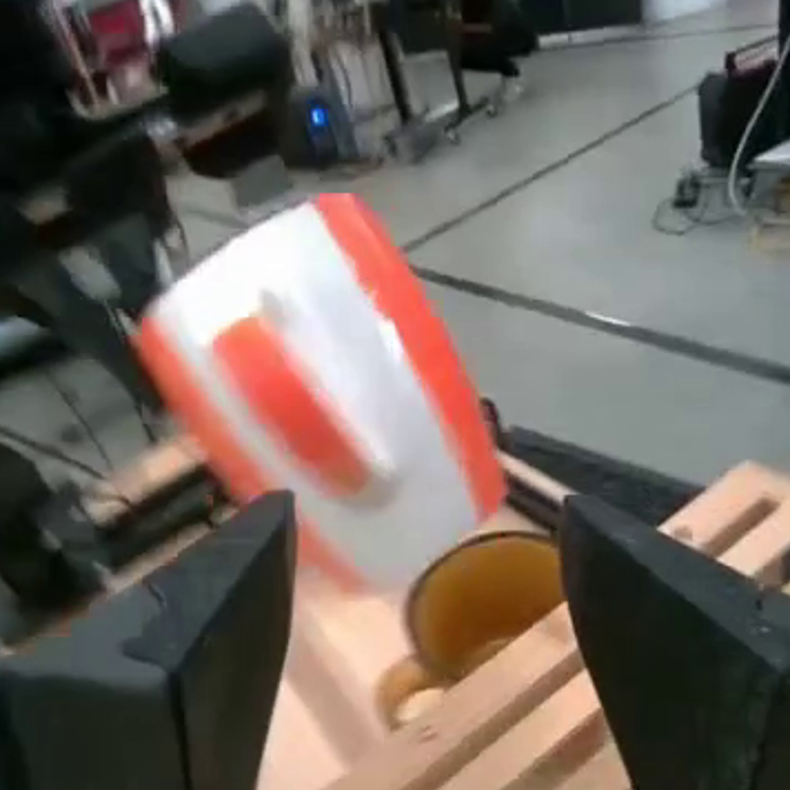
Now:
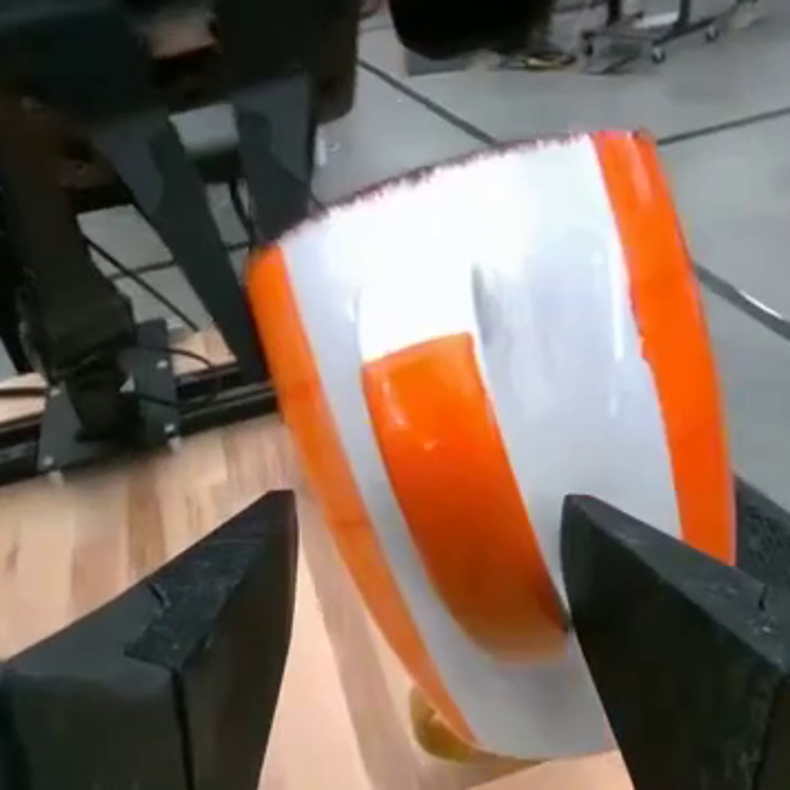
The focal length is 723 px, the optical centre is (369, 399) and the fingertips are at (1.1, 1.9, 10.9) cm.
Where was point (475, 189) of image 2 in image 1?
[255, 247]
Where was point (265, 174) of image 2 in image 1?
[130, 278]
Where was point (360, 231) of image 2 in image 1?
[195, 287]
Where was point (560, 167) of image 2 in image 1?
[301, 223]
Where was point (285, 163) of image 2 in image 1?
[142, 268]
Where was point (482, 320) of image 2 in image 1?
[276, 313]
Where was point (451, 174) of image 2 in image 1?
[237, 242]
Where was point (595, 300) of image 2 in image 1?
[347, 292]
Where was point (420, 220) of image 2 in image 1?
[232, 267]
